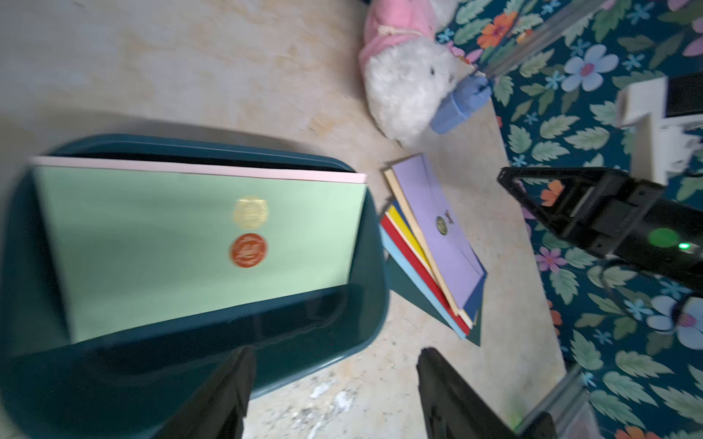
To get my fingers lined up with the plush rabbit, which way and how far do I move sideways?

The left/right displacement of the plush rabbit relative to the tool tip is 0.082 metres to the right.

How far is the green envelope @ [142, 231] from my fingertips?

Distance from the fingertips to the green envelope @ [142, 231]: 0.143 metres.

Under 0.2 metres from my fingertips to the red seal sticker? Yes or no?

Yes

In the image seen by the wrist camera, must the arm shift upward or downward to aim at the plush rabbit?

In this camera frame, the fingers aim at the plush rabbit once they move up.

